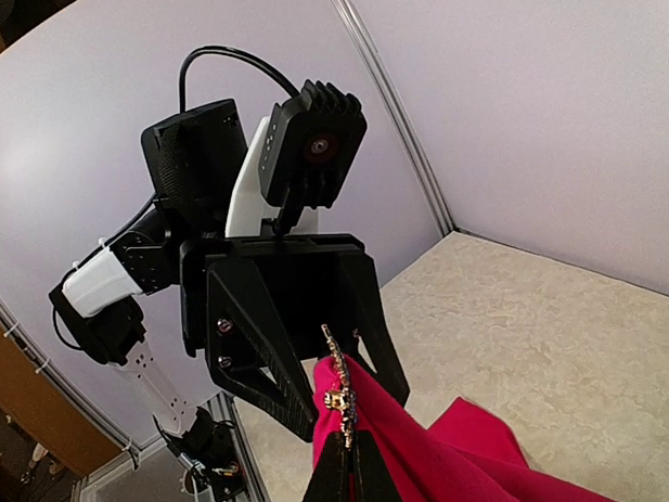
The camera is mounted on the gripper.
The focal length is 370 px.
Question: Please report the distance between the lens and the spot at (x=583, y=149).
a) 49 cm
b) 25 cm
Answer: a)

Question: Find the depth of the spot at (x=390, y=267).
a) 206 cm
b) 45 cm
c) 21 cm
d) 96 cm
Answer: d)

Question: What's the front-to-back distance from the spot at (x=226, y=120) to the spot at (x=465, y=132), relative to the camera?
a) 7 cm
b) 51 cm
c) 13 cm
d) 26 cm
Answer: b)

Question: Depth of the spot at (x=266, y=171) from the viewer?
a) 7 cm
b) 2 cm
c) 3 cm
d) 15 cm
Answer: d)

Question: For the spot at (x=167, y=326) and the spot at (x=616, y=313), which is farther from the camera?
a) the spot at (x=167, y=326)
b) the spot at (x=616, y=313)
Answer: a)

